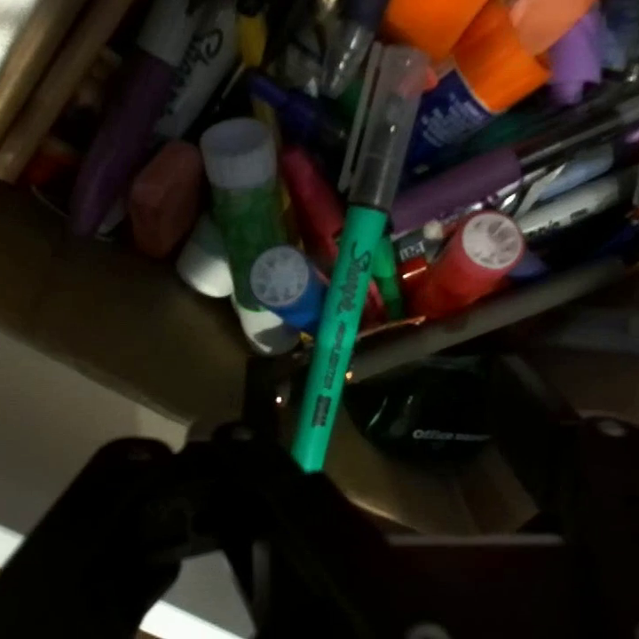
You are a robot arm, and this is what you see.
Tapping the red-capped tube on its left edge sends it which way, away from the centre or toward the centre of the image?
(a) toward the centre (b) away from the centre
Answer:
b
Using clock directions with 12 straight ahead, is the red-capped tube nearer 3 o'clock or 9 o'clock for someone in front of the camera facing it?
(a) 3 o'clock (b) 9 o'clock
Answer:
b
